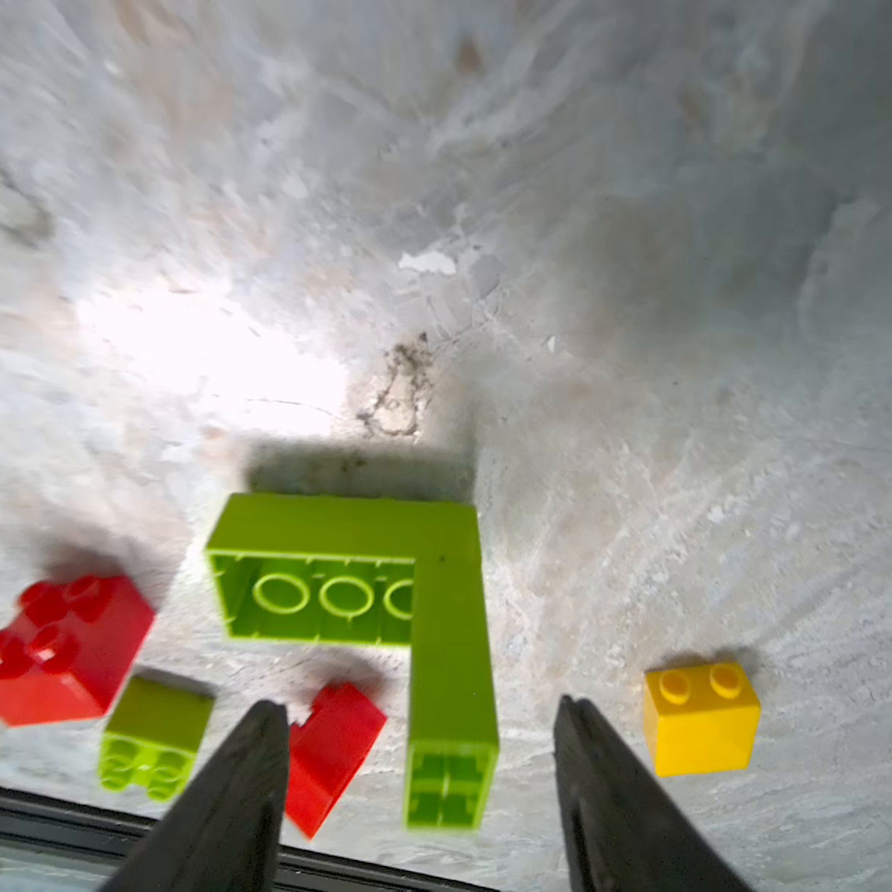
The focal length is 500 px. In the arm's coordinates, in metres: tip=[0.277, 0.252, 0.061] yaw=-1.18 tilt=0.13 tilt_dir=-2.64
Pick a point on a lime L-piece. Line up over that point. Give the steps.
Lime L-piece: at (446, 618)
Going straight down, the gripper lands at: (416, 726)
Offset right in the picture ≈ 0.006 m
Offset up in the picture ≈ 0.010 m
Picture right, in the arm's axes = (cos(yaw), sin(yaw)) = (cos(-1.18), sin(-1.18)) = (0.381, -0.925)
Picture up, in the arm's axes = (-sin(yaw), cos(yaw)) = (0.925, 0.381)
Move = offset right × picture right + offset up × picture up = 0.006 × (0.381, -0.925) + 0.010 × (0.925, 0.381) = (0.012, -0.002) m
Target = tip + move = (0.277, 0.252) + (0.012, -0.002) = (0.289, 0.250) m
Length of the move = √(0.012² + (-0.002)²) = 0.012 m
Lined up to begin with (within 0.02 m)? 0.012 < 0.02, so yes
